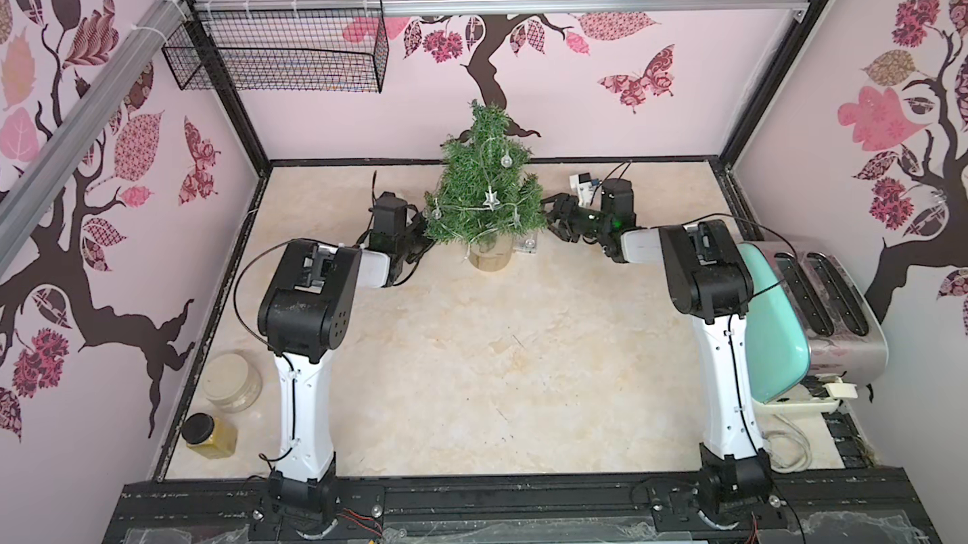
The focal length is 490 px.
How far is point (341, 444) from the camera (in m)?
0.823
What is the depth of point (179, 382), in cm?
93.2
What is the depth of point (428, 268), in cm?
104.4
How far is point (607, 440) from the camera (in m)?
0.824
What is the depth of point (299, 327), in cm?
56.9
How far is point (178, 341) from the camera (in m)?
0.934
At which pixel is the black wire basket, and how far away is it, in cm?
(308, 49), 81.7 cm
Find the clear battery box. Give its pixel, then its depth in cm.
(527, 249), 105.9 cm
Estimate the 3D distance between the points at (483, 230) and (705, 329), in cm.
38.1
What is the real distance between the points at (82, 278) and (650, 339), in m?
0.949
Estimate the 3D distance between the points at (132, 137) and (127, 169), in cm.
5.4
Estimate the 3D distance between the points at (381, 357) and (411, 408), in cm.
11.9
